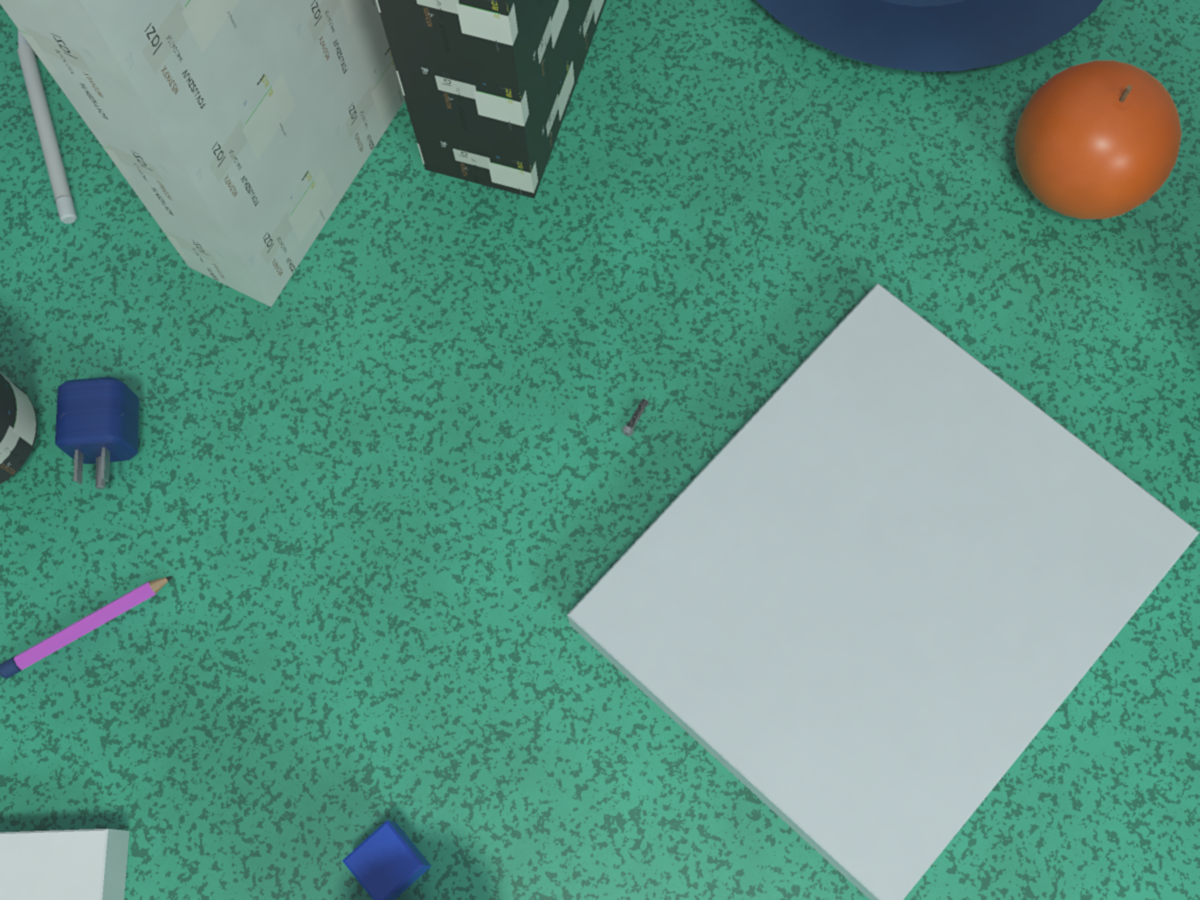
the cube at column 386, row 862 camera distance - 0.55 m.
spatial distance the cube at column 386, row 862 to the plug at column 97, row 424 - 0.24 m.
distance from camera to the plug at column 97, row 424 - 0.61 m.
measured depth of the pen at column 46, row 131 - 0.69 m.
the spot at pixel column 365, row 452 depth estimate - 0.64 m.
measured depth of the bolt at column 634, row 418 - 0.64 m.
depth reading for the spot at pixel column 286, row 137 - 0.60 m.
